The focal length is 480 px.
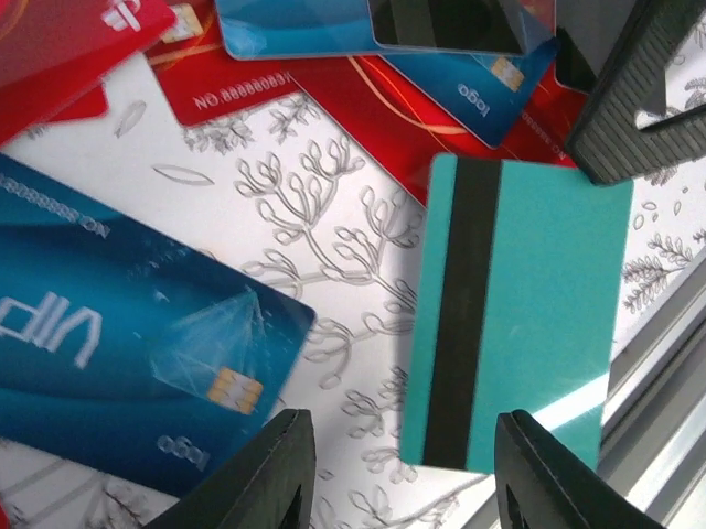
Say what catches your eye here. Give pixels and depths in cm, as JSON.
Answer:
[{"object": "blue VIP card", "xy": [94, 331], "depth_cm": 11.5}]

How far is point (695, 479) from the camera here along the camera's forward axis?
0.153m

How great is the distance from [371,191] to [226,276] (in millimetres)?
46

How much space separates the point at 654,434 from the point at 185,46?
18.8 cm

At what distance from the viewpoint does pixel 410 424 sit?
129 millimetres

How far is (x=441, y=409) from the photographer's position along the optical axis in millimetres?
128

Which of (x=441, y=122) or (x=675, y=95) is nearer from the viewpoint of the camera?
(x=441, y=122)

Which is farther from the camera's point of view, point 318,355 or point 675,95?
point 675,95

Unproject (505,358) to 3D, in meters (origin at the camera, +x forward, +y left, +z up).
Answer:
(0.126, -0.041, -0.025)

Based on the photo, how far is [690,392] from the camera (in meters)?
0.159

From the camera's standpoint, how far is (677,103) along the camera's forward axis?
0.176m

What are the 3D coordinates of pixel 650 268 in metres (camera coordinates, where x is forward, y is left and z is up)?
(0.163, -0.108, -0.001)

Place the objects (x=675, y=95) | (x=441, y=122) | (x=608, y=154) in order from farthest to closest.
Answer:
1. (x=675, y=95)
2. (x=441, y=122)
3. (x=608, y=154)

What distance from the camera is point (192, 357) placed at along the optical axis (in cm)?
12.0

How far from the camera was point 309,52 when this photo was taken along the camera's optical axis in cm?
13.2

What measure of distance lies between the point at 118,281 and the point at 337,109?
0.072 m

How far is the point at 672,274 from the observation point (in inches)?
6.52

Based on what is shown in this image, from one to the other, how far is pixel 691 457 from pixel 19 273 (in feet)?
0.675
